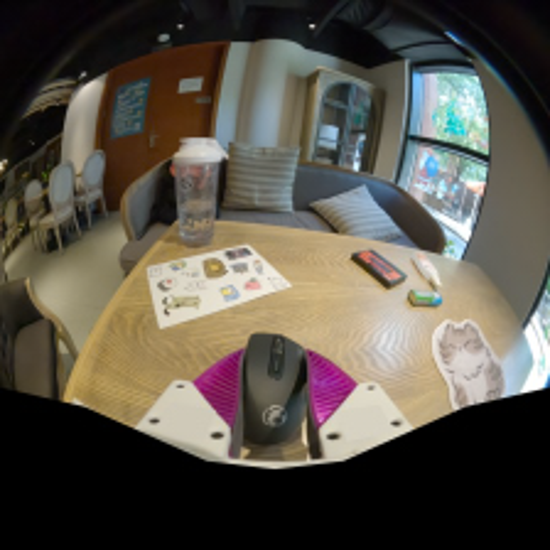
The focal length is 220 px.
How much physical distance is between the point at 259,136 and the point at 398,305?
2.44 metres

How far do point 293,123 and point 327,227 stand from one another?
171.8 centimetres

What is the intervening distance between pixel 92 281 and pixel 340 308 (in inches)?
76.46

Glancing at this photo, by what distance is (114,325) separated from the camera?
241mm

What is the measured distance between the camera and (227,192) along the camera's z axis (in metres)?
1.23

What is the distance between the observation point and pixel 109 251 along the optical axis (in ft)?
5.52

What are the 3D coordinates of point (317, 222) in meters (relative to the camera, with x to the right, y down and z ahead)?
(0.255, -0.311, 1.248)

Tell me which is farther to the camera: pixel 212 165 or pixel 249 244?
pixel 249 244

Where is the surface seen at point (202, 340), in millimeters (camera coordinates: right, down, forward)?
(-94, 85, 256)

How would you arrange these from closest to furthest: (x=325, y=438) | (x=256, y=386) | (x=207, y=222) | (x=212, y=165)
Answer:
(x=325, y=438) < (x=256, y=386) < (x=212, y=165) < (x=207, y=222)

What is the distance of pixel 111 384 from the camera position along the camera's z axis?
170mm

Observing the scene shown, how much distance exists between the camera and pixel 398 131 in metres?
1.53

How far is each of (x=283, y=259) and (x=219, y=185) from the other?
99.6 cm

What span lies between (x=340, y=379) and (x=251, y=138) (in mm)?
2610

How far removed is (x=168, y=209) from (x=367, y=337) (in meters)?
1.13

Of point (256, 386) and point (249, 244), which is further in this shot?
point (249, 244)

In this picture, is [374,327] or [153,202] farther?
[153,202]

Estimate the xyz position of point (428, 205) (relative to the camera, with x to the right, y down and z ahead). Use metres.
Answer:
(1.418, -0.640, 1.534)

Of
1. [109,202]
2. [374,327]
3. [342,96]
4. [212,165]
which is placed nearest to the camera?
[374,327]

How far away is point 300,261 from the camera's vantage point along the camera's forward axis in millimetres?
439

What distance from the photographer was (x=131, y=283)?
0.32 metres

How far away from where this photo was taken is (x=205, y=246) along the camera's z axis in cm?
44.4

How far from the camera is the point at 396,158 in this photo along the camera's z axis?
1.70m
